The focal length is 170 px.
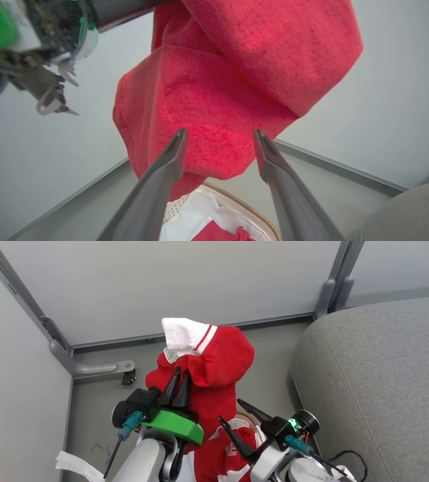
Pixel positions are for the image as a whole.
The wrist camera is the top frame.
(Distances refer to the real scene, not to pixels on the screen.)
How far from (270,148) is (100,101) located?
1.744ft

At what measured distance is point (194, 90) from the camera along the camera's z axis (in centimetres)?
13.2

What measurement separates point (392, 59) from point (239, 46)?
540 millimetres

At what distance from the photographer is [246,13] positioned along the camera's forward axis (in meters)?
0.099

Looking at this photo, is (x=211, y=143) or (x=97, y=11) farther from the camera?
(x=211, y=143)

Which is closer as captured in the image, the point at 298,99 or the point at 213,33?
the point at 213,33

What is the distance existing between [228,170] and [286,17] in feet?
0.385

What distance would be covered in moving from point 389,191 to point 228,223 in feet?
2.075

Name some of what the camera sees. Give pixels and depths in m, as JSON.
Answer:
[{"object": "hanging cloth", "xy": [214, 100], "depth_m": 0.135}, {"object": "basket", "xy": [247, 208], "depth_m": 0.394}]

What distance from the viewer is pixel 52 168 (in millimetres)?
423

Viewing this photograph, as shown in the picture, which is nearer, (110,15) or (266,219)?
(110,15)

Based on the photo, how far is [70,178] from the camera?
0.472 meters

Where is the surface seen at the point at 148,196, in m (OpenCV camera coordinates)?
(-0.026, 0.030, 0.065)

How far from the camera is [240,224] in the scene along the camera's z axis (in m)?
0.412

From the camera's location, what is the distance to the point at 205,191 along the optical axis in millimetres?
451

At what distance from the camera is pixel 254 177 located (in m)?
0.634

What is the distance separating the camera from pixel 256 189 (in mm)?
592

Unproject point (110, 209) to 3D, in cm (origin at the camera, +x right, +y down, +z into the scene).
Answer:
(-34.3, 29.8, 52.9)
